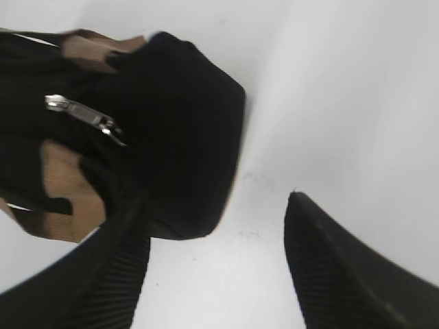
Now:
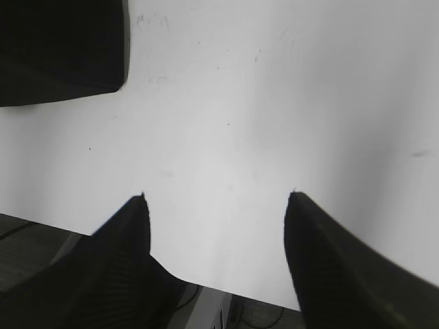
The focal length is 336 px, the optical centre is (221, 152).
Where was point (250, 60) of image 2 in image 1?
hidden
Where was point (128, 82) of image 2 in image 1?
[219, 230]
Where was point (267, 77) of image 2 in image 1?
hidden
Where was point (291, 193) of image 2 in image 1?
on the gripper
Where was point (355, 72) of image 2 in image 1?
out of view
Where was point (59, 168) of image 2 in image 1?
hidden
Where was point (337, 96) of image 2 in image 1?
hidden
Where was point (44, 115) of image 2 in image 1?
hidden
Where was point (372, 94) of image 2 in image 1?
out of view
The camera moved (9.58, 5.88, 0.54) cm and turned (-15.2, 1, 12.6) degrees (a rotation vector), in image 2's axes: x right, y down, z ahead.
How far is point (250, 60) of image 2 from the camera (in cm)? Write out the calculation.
Same point in image 1: hidden, so can't triangulate
Depth by eye ≈ 32.1 cm
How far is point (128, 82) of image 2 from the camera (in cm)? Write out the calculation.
Same point in image 1: (219, 230)
Lens distortion: small
Corrected for the turn = (219, 230) rotated by (15.2, -1, -12.6) degrees = (220, 139)
Disparity in x = 220 - 128 = 92 px
Pixels from centre = 220 - 221 = -1 px
Depth = (focal length · move right - pixels from centre · move ahead) / disparity = (336 · 9.58 - (-1) · 0.54) / 92 = (3218.88 - (-0.54)) / 92 = 3219.42 / 92 = 35.0 cm
